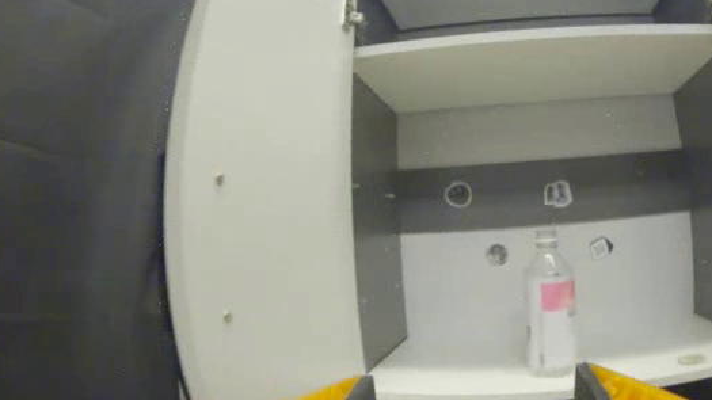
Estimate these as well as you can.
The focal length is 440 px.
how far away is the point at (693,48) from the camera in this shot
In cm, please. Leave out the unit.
41.2
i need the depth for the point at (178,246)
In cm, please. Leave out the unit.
25.1
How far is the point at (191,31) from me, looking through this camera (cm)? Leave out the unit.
26.7
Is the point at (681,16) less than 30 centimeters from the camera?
No.
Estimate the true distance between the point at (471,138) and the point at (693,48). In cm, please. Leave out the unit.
40.0
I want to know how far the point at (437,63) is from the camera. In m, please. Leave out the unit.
0.544
